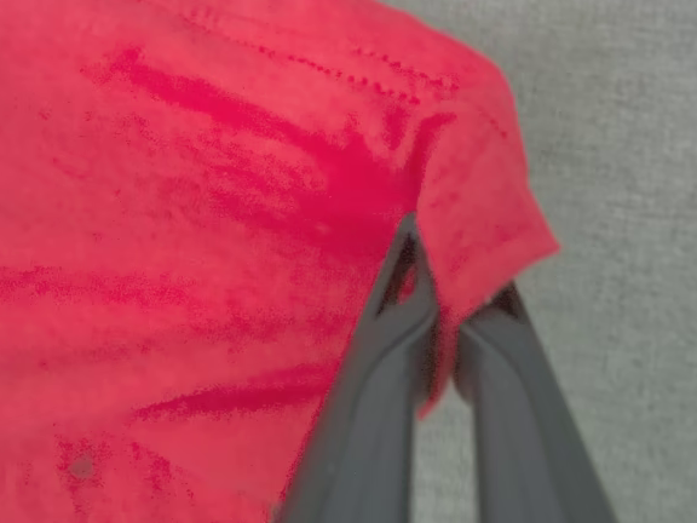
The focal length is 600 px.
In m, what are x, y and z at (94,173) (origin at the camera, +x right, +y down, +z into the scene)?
(-0.060, -0.021, 0.148)

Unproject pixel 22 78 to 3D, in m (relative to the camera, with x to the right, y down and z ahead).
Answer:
(-0.078, -0.044, 0.148)

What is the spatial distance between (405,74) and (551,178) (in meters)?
0.042

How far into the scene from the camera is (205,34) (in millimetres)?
140

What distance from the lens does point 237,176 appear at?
0.143 m

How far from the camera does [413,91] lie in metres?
0.130

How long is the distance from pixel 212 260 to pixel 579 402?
9.3 centimetres

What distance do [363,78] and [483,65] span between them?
28 millimetres

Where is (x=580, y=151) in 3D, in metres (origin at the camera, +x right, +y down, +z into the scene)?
(0.055, -0.026, 0.134)

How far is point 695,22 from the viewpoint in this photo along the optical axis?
0.129 meters

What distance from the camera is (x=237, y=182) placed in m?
0.143

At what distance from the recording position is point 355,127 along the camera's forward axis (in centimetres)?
13.0

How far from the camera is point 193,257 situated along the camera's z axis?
14.6 cm

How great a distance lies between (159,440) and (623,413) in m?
0.109

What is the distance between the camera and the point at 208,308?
0.146 meters

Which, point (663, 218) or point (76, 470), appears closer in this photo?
point (663, 218)

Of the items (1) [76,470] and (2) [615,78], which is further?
(1) [76,470]

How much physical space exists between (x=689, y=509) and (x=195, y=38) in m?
0.162

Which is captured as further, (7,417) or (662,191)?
(7,417)

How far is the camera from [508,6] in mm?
134
